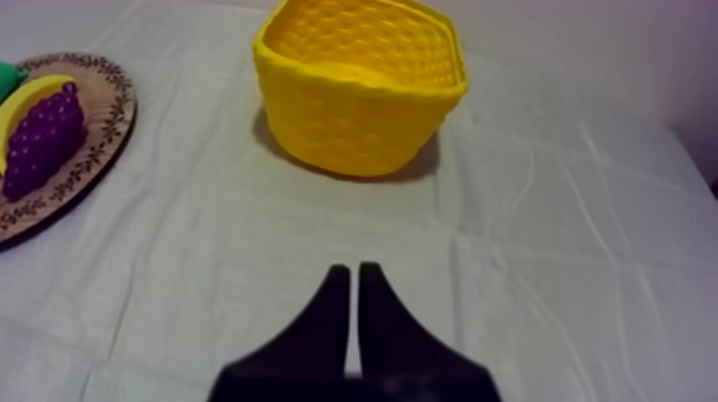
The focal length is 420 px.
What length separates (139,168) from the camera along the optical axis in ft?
1.075

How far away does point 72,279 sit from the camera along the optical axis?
0.803 ft

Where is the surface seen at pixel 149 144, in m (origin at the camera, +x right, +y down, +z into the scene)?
(-0.209, -0.054, 0.349)

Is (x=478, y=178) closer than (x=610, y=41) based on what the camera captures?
Yes

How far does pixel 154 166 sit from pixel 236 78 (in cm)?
15.9

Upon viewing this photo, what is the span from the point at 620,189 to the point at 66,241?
0.606m

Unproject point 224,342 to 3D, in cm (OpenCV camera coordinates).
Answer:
(-9.6, 9.2, 25.0)

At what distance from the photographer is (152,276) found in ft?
0.873

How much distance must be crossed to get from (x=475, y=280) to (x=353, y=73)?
0.294 metres

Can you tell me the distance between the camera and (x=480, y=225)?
37.4cm

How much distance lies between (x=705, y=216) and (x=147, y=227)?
0.738 metres

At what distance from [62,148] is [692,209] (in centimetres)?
80.1

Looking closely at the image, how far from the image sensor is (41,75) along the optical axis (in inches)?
14.67

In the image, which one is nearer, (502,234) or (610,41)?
(502,234)

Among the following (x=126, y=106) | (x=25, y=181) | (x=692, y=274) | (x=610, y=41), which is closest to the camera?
(x=25, y=181)

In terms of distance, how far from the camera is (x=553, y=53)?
2.023ft

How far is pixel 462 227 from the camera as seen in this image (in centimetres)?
36.7

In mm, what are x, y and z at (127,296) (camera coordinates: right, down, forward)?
(-171, 67, 251)

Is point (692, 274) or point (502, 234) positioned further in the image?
point (692, 274)

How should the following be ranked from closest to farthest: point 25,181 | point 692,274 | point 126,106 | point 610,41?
1. point 25,181
2. point 126,106
3. point 692,274
4. point 610,41

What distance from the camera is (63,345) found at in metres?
0.212

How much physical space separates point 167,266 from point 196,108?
19.0 cm

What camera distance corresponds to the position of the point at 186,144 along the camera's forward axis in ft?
1.176
